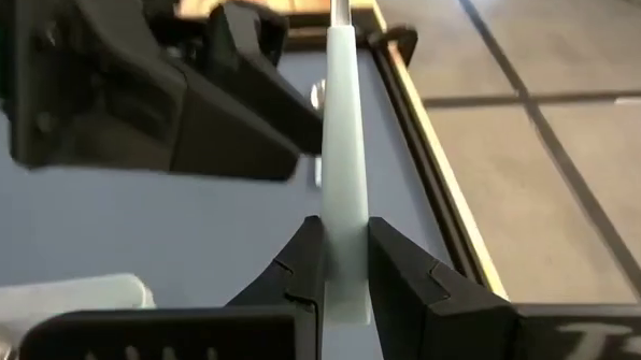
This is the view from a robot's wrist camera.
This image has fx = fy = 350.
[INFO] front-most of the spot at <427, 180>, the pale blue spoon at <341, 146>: The pale blue spoon at <341, 146>
